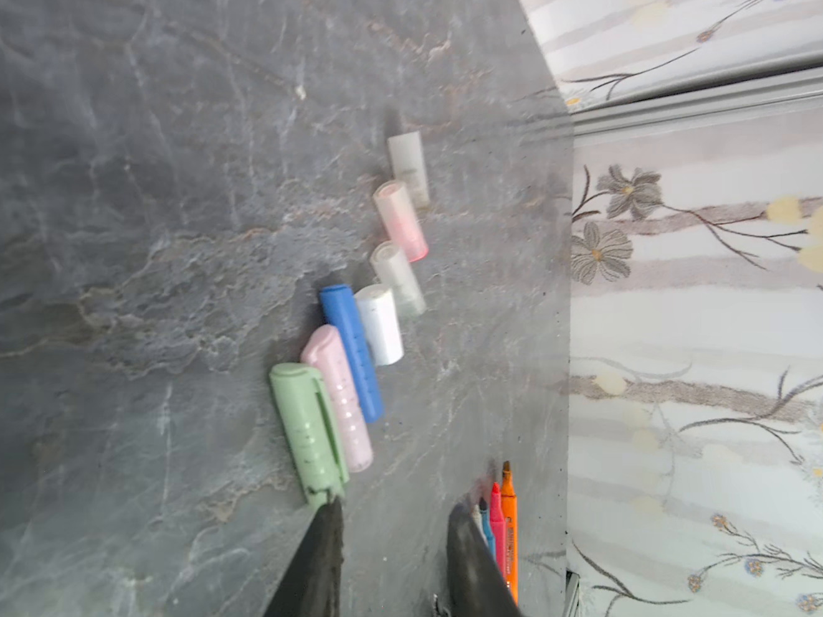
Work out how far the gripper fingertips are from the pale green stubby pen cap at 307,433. around 5.4 centimetres
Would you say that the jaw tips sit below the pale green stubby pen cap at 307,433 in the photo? yes
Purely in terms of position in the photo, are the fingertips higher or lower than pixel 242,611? higher
